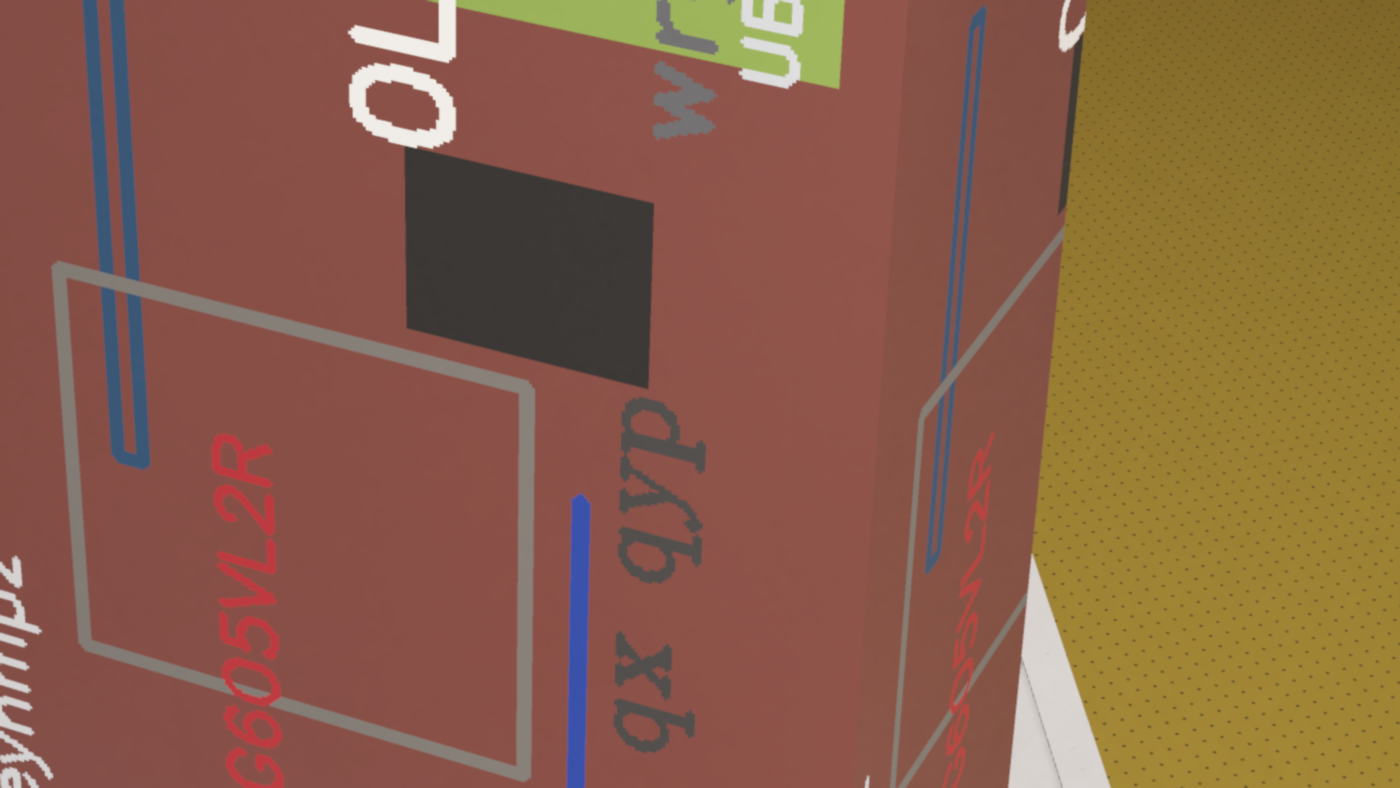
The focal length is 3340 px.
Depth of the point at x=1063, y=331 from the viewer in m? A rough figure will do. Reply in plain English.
3.19 m.
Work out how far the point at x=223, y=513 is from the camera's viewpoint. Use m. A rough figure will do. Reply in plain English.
Its depth is about 0.39 m.
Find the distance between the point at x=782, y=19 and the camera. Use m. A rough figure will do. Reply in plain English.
Roughly 0.33 m from the viewpoint.
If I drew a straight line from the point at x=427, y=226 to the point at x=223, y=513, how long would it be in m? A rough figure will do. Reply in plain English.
I get 0.05 m.
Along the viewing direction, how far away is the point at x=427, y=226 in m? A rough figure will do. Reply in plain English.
The point at x=427, y=226 sits about 0.36 m away.
